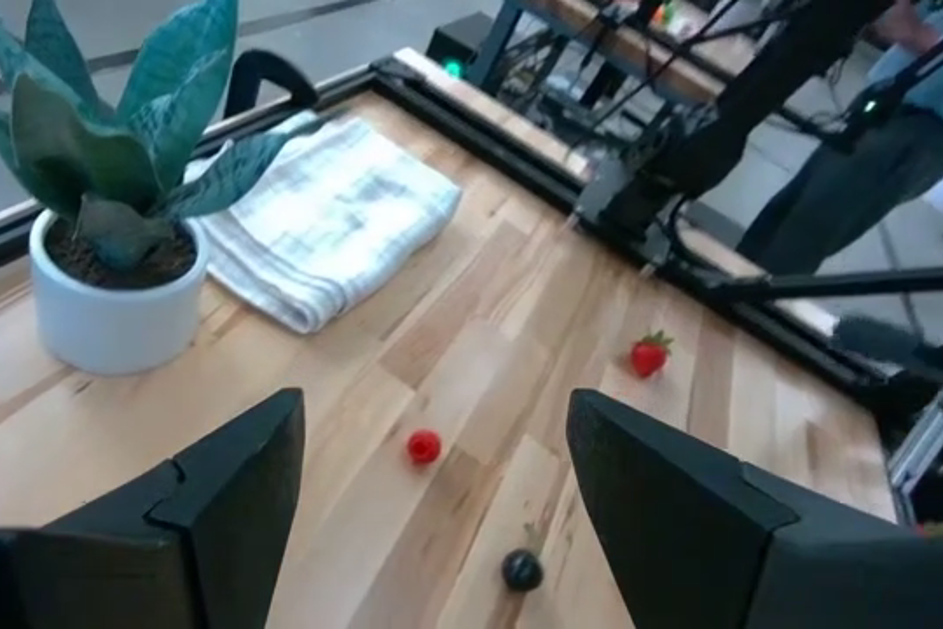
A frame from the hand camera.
Question: Which way should the potted plant be pushed to move it toward the nearest side edge of the photo, right or left?
1: right 2: left
Answer: 2

Question: Would lifting the potted plant straight up in the picture leave it on the right side of the image?
1: no 2: yes
Answer: 1

